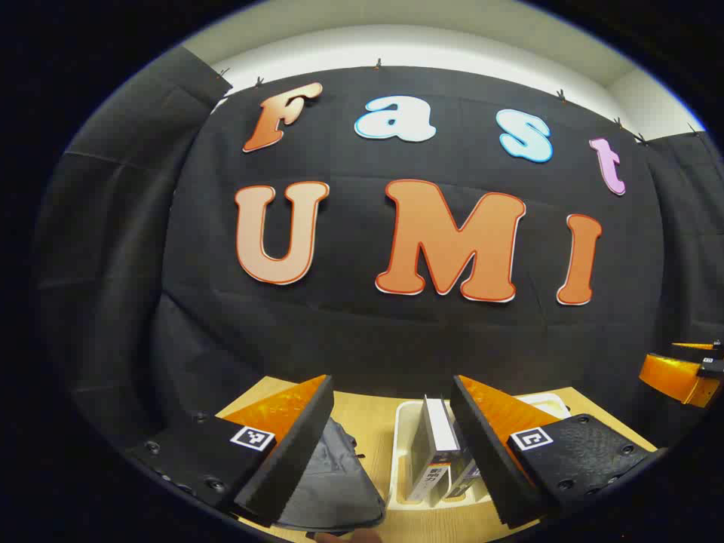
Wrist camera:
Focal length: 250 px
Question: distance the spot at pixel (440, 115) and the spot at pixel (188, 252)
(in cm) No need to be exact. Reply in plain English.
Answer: Best guess: 94 centimeters.

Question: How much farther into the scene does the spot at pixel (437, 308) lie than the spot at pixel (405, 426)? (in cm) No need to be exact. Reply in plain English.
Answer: About 20 centimeters further away.

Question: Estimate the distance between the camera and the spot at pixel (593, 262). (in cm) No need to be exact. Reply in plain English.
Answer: I'd estimate 44 centimeters.

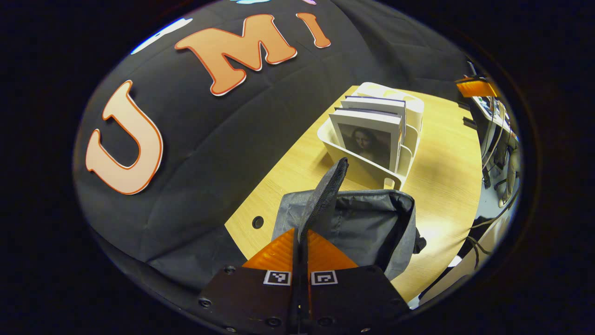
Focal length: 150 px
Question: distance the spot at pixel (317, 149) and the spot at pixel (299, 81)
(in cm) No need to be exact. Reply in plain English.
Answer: Best guess: 33 centimeters.

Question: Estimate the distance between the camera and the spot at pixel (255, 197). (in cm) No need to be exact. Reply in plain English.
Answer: I'd estimate 58 centimeters.

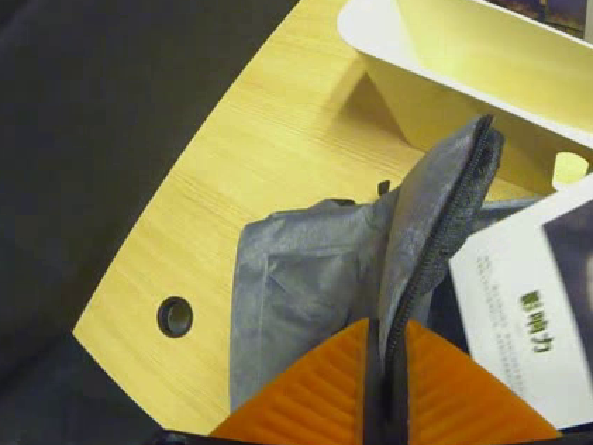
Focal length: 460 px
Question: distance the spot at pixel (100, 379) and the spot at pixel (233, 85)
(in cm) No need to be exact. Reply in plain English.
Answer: Best guess: 51 centimeters.

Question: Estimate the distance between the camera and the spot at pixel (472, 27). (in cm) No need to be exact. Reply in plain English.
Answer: I'd estimate 32 centimeters.

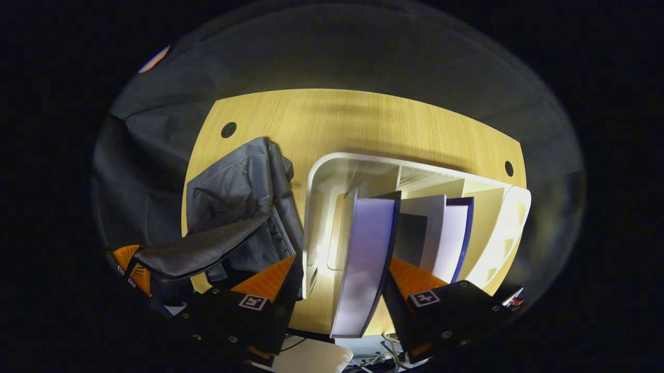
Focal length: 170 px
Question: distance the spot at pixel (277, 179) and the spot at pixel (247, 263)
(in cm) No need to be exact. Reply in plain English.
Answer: Best guess: 23 centimeters.

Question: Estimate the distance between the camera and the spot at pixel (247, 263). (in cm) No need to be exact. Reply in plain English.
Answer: I'd estimate 30 centimeters.

